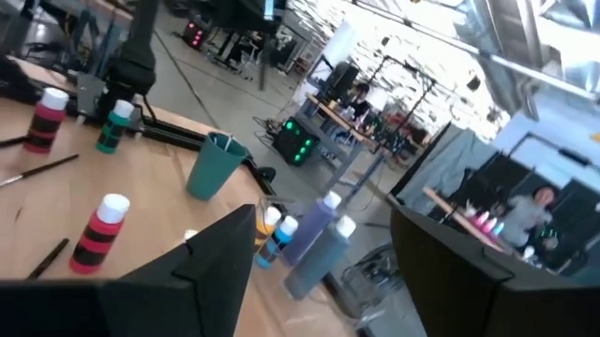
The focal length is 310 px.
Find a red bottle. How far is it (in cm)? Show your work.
Pixel: (51, 113)
Edges: (37, 152), (57, 89)
Size in the image = √((57 - 37)² + (152 - 89)²) = 66 px
Physical size ≈ 10.3 cm
Depth = focal length · physical size / size in the image = 310 · 10.3 / 66 = 48.4 cm
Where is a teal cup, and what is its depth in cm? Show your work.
Pixel: (217, 163)
Edges: (196, 159), (229, 175)
Size in the image = √((229 - 196)² + (175 - 159)²) = 37 px
Physical size ≈ 7.0 cm
Depth = focal length · physical size / size in the image = 310 · 7.0 / 37 = 58.6 cm
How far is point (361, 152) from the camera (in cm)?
377.8
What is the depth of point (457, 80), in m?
4.466
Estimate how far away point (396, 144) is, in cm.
374.4
